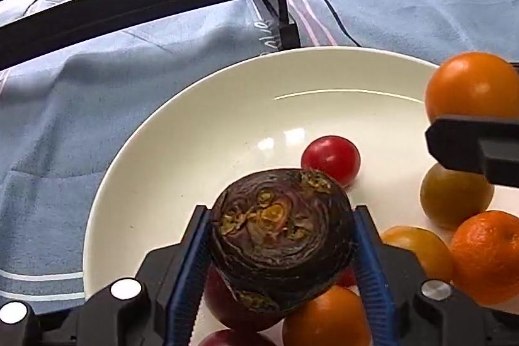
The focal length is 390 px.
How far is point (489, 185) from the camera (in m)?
0.175
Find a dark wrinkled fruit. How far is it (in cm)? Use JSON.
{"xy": [283, 228], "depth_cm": 10.3}
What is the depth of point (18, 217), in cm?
21.1
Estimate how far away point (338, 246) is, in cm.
10.3
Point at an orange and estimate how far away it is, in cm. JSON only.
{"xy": [493, 247], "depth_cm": 14.3}
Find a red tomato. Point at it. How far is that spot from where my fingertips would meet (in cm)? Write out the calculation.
Where the fingertips would meet: pixel (279, 222), depth ≈ 13.1 cm
Red tomato: pixel (329, 154), depth ≈ 20.1 cm
Forward = object depth - fingertip depth = 20.1 - 13.1 = 7.0 cm
Right of the fingertips ≈ 2.6 cm
Down from the fingertips ≈ -1.7 cm
Distance = sqrt(forward^2 + right^2 + down^2) = sqrt(7.0^2 + 2.6^2 + (-1.7)^2) = 7.7 cm
